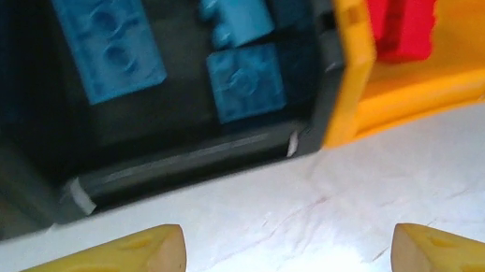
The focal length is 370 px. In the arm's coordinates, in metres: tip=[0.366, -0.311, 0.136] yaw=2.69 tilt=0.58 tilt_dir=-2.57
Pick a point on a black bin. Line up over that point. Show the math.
Black bin: pixel (179, 169)
Spot straight below the gripper: (218, 177)
Error right in the image ≈ -0.022 m
Error up in the image ≈ 0.011 m
Image right, in the arm's axes = (cos(yaw), sin(yaw)) = (cos(2.69), sin(2.69)) = (-0.900, 0.436)
Image up, in the arm's axes = (-sin(yaw), cos(yaw)) = (-0.436, -0.900)
Move = error right × image right + error up × image up = -0.022 × (-0.900, 0.436) + 0.011 × (-0.436, -0.900) = (0.015, -0.019) m
Goal = tip + move = (0.366, -0.311) + (0.015, -0.019) = (0.381, -0.330) m
Length of the move = √(0.015² + (-0.019)²) = 0.024 m
Lined up before the move (within 0.02 m)? 0.024 ≥ 0.02, so no
